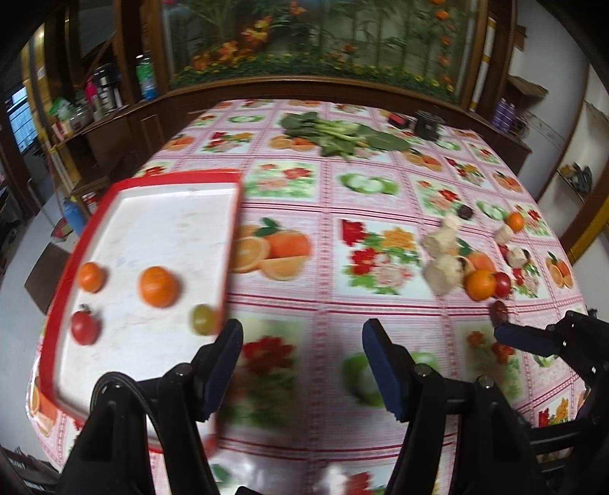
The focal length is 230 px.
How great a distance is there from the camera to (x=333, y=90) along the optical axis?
37.99 inches

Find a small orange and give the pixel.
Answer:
[90, 277]

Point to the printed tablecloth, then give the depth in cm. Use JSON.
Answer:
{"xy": [343, 236], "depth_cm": 24.6}

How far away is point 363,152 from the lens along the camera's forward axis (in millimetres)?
363

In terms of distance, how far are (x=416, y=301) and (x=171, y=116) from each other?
1510 millimetres

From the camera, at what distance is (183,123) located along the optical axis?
1.08m

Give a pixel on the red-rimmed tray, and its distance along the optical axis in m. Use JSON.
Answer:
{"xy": [225, 274], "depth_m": 0.181}

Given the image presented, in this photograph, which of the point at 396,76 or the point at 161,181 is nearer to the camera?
the point at 161,181

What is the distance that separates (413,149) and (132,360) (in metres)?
0.55

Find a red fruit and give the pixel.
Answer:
(86, 328)

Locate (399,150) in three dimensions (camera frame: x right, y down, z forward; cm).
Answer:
(18.6, -21.1, 38.0)

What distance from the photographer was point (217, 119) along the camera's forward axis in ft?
1.47

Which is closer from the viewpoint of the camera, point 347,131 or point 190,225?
point 190,225

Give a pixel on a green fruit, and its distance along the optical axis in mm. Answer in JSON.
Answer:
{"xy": [204, 319], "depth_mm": 165}

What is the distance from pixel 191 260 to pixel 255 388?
0.14m

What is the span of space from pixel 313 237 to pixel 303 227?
1.8 cm

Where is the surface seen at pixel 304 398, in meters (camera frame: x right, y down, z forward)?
(0.002, 0.100, 0.152)

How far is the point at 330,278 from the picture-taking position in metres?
0.21

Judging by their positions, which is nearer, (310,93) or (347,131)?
(347,131)

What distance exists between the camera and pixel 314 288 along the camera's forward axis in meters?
0.21

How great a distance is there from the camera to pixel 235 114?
18.65 inches

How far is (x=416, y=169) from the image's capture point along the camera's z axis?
1.127 ft
